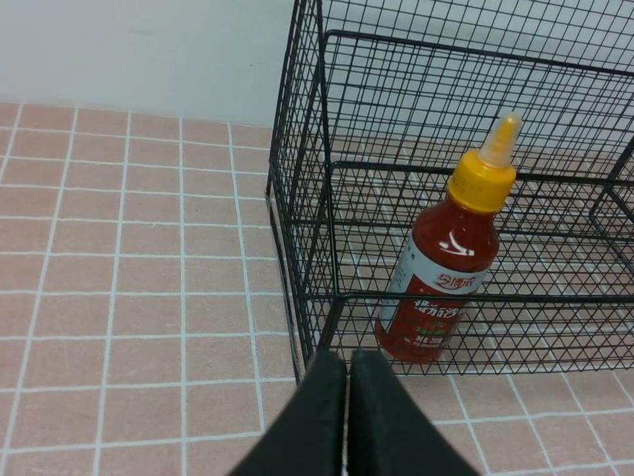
(1) In this image, is pixel (57, 188) over 0.25m away from the camera?
Solution: yes
(2) Depth ordering question: pixel (416, 437) in front of the red bottle at pixel (457, 244) relative to the camera?
Solution: yes
(3) What's farther from the viewpoint: pixel (581, 367) or pixel (246, 170)?
Solution: pixel (246, 170)
(4) Need depth of pixel (214, 304) from the camera. I need it in m. Round it.
Solution: 0.45m
(5) Is pixel (72, 310) nearer than 0.6m to the camera or not?
Solution: yes
(6) I need to know if pixel (188, 287) is closer than 0.3m to the camera.
Solution: no
(7) How much distance lies between pixel (188, 287) and the red bottle at pixel (457, 244), point to point? I need it in m. Round it.
Solution: 0.22m
(8) Between pixel (581, 367) and pixel (72, 310), how far is it? I need it in m. Round it.
Solution: 0.39m
